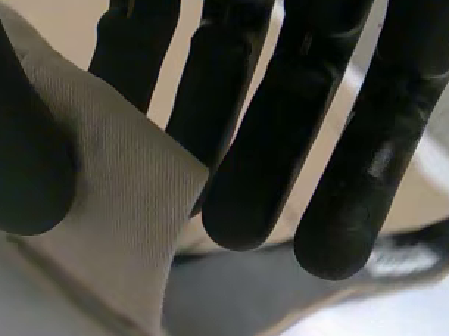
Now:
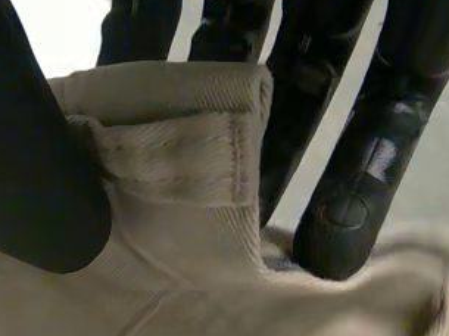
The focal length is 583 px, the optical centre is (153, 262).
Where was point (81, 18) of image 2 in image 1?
out of view
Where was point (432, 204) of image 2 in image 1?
out of view
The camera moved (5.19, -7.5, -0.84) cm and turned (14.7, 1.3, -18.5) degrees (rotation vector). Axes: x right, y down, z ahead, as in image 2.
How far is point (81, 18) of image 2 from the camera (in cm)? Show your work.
Same point in image 1: out of view, so can't triangulate
Depth ≈ 80.9 cm
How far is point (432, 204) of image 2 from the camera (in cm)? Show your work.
Same point in image 1: out of view, so can't triangulate
Depth ≈ 63.0 cm
